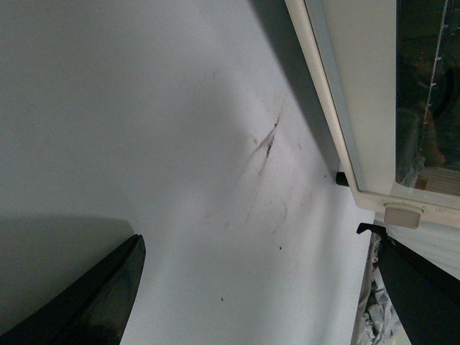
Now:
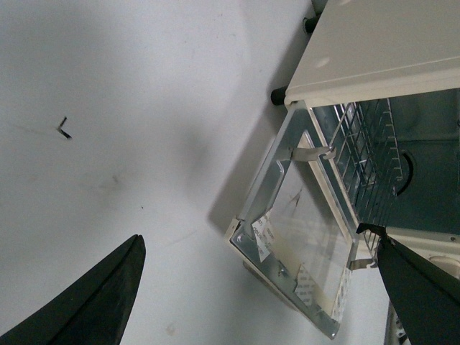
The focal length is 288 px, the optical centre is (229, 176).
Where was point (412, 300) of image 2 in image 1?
on the gripper
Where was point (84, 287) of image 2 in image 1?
on the gripper
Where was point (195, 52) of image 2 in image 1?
out of view
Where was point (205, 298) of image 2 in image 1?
out of view
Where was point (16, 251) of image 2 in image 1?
out of view
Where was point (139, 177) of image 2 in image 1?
out of view
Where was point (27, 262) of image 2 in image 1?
out of view
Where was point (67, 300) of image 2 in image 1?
on the gripper
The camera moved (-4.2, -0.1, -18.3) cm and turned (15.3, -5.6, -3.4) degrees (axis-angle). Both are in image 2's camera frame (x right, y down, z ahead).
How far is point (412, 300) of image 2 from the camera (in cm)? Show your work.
In image 1: it moves with the camera, so can't triangulate
Estimated depth ≈ 8.2 cm
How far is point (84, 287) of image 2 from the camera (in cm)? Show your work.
In image 1: it moves with the camera, so can't triangulate
Estimated depth ≈ 7.3 cm
